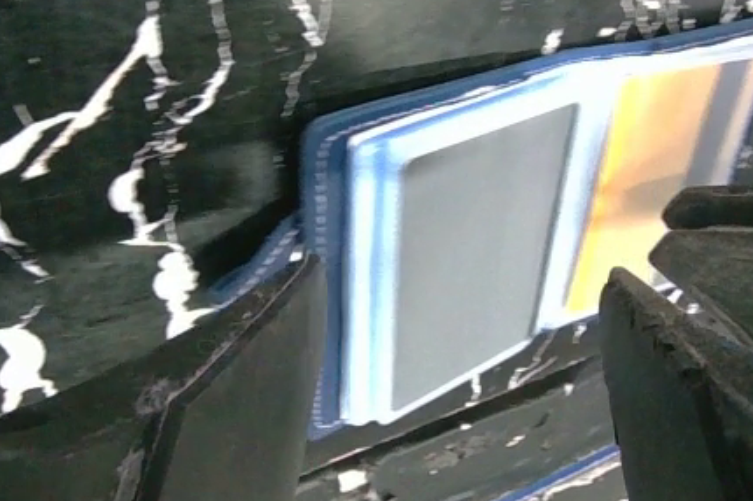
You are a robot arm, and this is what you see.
How far left/right must the TCP travel to sit in line with the grey rectangle @ x=478, y=188? In centimeters, please. 0.5 to the right
Along the gripper's pointing direction, would the grey rectangle @ x=478, y=188 lie beyond a 2 cm advance? yes
